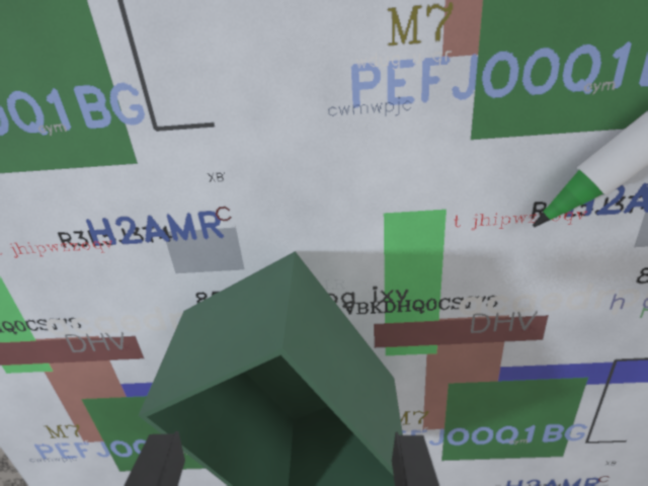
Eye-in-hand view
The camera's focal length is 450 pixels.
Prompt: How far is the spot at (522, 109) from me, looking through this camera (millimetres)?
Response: about 176 millimetres

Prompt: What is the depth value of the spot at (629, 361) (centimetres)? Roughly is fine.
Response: about 24 centimetres

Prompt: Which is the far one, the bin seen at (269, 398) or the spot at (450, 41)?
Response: the bin seen at (269, 398)

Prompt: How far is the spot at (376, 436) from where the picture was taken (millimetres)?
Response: about 193 millimetres

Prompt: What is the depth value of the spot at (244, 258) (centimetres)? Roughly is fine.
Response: about 21 centimetres

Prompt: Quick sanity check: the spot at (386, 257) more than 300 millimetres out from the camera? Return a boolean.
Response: false

